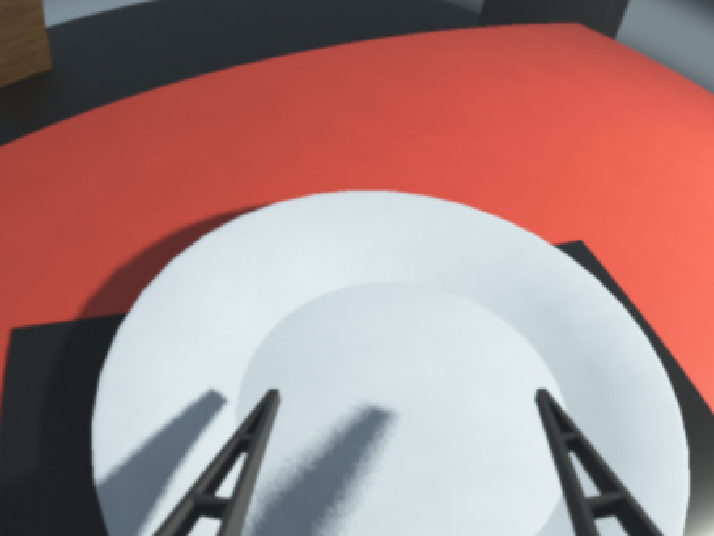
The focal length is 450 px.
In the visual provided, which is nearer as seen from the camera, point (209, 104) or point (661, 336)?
point (661, 336)

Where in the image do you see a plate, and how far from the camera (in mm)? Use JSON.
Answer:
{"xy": [386, 420], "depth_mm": 180}

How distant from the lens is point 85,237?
23.7cm

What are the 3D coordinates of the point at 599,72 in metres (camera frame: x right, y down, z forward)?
(0.389, -0.318, 0.610)

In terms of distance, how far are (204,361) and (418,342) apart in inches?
3.82

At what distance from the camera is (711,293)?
10.39 inches

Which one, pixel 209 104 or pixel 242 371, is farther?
pixel 209 104

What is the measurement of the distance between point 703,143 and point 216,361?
65.4 cm

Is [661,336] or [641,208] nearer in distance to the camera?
[661,336]

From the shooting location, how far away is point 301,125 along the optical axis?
1.141 ft

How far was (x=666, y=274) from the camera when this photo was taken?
0.896 ft

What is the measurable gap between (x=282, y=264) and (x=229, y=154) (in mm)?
128

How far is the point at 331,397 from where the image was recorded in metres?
0.18

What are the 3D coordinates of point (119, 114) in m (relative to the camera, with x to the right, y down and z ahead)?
(-0.207, -0.128, 0.337)

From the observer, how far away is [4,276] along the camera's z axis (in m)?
0.21

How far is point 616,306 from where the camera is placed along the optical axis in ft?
0.70

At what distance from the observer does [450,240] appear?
9.72 inches

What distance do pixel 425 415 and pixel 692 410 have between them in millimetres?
155
